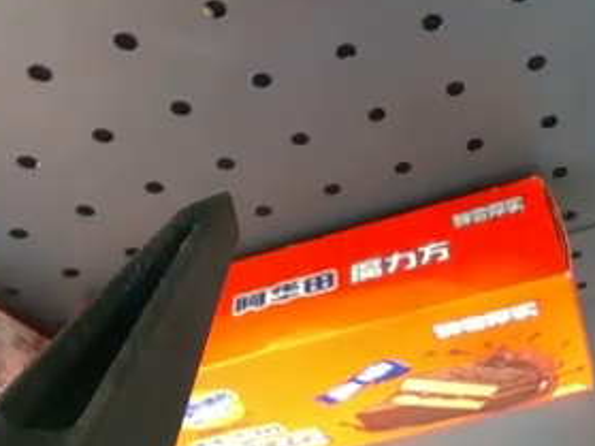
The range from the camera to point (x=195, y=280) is 11.5 centimeters.
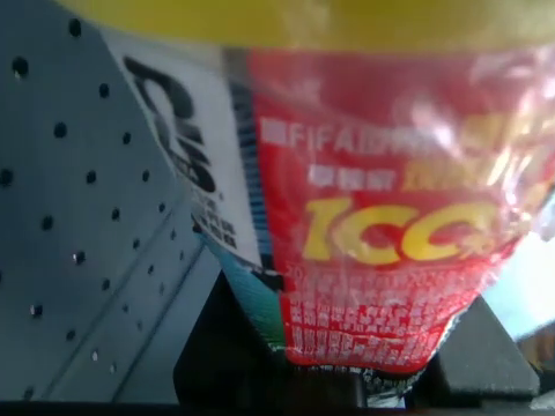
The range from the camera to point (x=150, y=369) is 22.2 centimeters.
